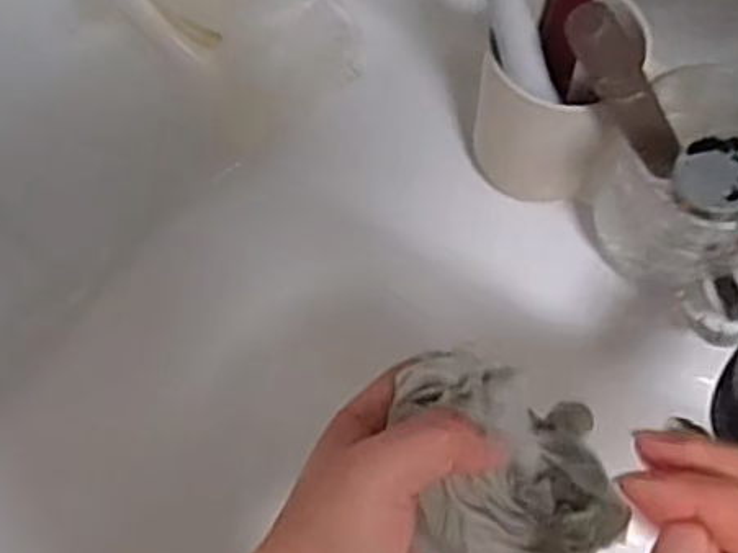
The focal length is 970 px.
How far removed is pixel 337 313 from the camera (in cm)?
57.3

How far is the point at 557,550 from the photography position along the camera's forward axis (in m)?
0.34

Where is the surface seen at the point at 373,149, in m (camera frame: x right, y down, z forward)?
(0.003, -0.073, 0.562)

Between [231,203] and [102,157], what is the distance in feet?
0.24

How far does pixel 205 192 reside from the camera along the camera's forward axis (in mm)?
532

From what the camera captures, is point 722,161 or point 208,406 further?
point 208,406

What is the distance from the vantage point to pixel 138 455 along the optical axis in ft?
1.74

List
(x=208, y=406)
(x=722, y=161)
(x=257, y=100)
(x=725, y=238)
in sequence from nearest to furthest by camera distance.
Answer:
(x=722, y=161), (x=725, y=238), (x=257, y=100), (x=208, y=406)

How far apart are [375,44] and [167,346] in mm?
203

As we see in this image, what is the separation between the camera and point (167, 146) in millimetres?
519

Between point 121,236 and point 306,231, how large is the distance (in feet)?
0.35

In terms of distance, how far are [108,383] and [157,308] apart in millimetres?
48

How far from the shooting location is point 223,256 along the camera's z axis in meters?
0.55

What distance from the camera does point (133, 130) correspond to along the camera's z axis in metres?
0.52

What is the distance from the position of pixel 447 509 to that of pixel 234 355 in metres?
0.24

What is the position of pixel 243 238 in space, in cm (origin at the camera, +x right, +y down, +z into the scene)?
(-7.1, -2.2, 55.1)

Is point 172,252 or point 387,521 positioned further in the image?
point 172,252

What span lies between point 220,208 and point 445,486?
0.849 feet

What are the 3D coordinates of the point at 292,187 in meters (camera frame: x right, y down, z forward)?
(-0.044, -0.051, 0.559)

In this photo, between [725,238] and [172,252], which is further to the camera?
[172,252]

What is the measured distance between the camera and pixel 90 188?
50.9 centimetres

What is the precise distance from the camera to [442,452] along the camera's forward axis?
0.31m

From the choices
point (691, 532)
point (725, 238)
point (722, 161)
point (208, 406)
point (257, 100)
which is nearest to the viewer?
point (691, 532)
